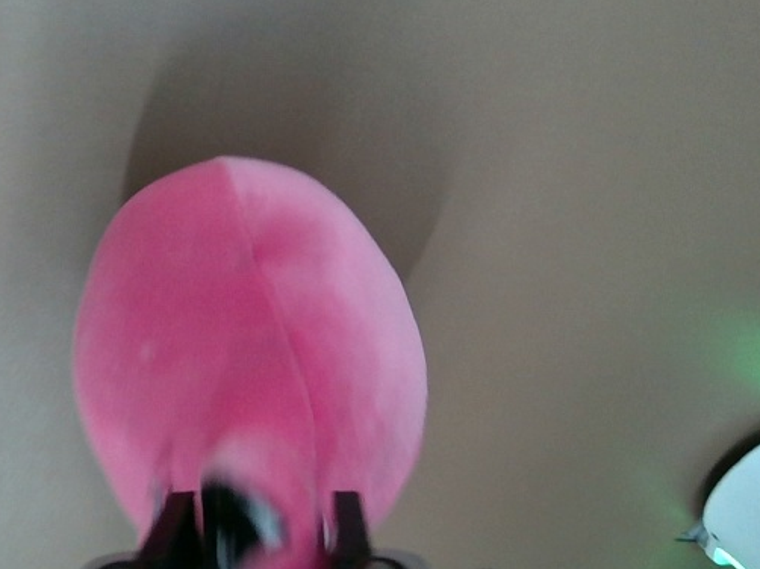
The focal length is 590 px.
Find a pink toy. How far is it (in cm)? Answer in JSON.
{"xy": [249, 357], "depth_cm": 17.0}
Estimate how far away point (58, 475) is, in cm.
34.6
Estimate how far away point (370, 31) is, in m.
0.261
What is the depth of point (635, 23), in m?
0.286
